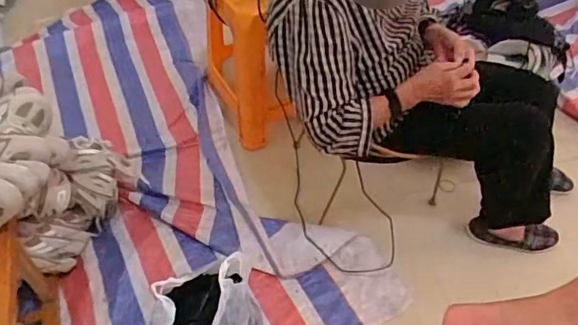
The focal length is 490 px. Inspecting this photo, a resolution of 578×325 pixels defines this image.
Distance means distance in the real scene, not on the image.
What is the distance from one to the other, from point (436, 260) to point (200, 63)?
3.687ft

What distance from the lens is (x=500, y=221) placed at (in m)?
1.306

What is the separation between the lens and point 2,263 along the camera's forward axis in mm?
1038

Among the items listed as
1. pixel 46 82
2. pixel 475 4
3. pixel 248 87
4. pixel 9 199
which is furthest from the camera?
pixel 46 82

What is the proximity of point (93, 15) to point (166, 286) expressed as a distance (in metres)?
1.578

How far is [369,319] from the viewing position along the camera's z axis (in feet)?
4.148

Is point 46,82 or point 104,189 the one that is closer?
point 104,189

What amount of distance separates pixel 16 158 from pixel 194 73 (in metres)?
0.900

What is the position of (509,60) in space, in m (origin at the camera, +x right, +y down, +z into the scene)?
(0.728, -0.339, 1.640)

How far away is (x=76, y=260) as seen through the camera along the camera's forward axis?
4.327 feet

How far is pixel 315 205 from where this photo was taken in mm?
1503

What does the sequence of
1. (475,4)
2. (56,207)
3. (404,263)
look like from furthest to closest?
(475,4), (404,263), (56,207)

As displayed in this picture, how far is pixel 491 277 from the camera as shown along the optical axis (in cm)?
140.0

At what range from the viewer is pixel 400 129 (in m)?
1.107

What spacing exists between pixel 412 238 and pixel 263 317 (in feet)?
1.629

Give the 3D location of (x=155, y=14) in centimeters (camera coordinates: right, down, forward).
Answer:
(-59.8, -66.4, 217.9)

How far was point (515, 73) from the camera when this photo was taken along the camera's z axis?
1.174 m

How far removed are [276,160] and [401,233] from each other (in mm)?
475

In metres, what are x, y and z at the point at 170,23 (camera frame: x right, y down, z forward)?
(-0.520, -0.607, 2.132)

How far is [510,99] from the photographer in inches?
44.28

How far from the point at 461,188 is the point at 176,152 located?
3.010ft

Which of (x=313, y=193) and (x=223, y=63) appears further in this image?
(x=223, y=63)

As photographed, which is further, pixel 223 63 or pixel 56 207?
pixel 223 63
